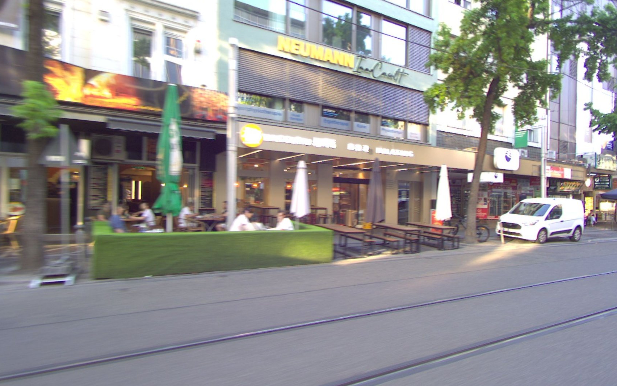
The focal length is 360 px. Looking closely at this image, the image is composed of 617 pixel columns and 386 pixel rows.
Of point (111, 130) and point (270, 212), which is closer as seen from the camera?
point (111, 130)

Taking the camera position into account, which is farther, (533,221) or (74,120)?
(533,221)

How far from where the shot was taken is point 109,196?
442 inches

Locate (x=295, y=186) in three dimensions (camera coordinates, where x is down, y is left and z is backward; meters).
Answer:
(-0.18, 0.36, -9.80)

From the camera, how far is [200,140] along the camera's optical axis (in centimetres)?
1283

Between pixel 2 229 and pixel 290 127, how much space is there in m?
8.51

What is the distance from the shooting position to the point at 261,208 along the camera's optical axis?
14.7 meters

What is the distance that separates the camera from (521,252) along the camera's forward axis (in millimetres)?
11031

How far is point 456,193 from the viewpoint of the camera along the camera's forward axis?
2490cm

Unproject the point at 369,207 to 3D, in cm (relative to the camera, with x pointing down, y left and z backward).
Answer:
(43, -190, -1114)

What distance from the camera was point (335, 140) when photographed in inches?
510

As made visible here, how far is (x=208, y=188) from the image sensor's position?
1298cm

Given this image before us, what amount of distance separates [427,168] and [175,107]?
45.6 ft

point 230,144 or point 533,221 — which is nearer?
point 230,144

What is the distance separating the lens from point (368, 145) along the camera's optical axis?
1379 centimetres

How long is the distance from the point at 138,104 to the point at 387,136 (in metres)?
11.3

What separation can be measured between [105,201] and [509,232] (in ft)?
49.9

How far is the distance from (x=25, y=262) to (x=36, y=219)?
0.83 metres

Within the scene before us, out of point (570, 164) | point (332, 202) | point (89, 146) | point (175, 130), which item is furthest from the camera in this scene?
point (570, 164)

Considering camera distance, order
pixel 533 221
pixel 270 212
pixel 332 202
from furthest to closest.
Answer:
pixel 332 202
pixel 533 221
pixel 270 212

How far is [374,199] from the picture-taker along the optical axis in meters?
11.1

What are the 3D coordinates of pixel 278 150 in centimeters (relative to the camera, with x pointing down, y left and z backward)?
(-166, 121, -1453)

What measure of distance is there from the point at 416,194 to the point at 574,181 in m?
15.4
